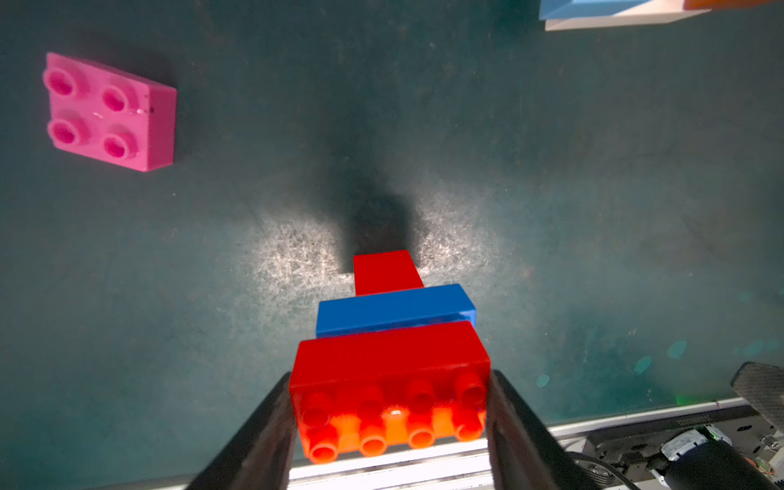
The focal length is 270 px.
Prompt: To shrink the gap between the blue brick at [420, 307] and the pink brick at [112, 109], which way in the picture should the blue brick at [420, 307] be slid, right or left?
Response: left

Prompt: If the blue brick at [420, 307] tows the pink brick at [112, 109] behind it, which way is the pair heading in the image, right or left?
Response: right

